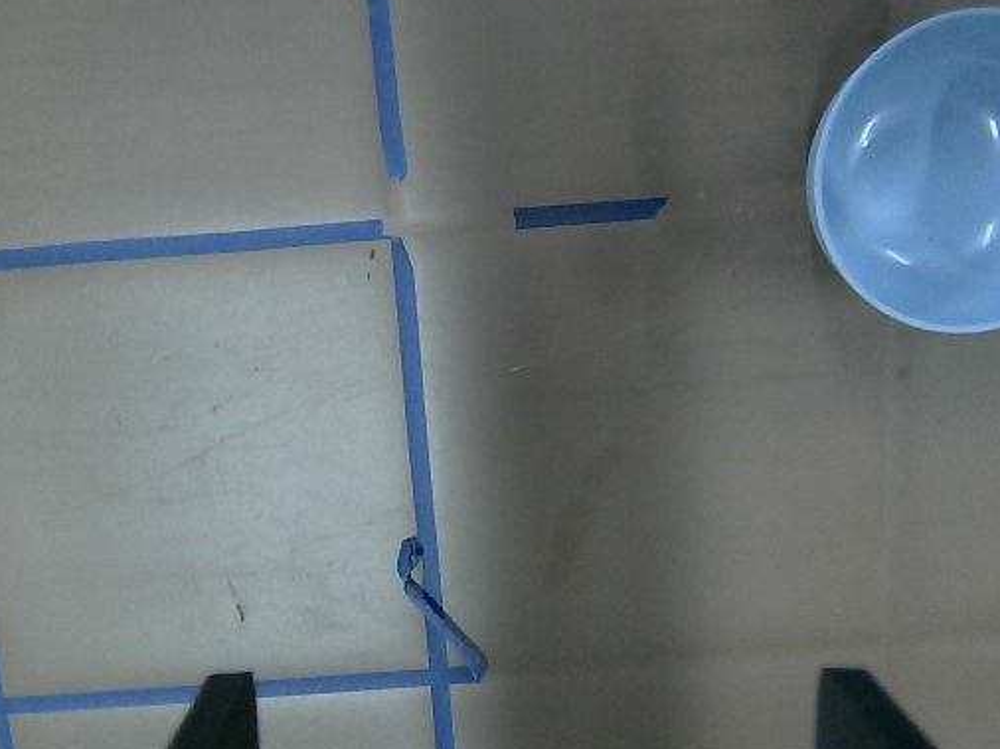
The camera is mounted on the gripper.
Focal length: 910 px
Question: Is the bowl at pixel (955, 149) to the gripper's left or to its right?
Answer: right

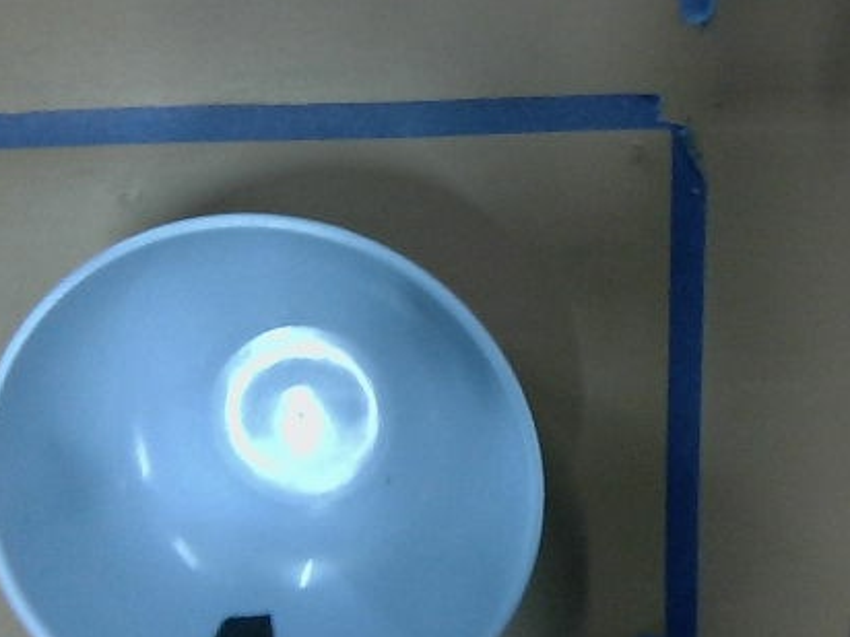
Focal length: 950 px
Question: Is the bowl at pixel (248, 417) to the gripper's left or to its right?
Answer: left

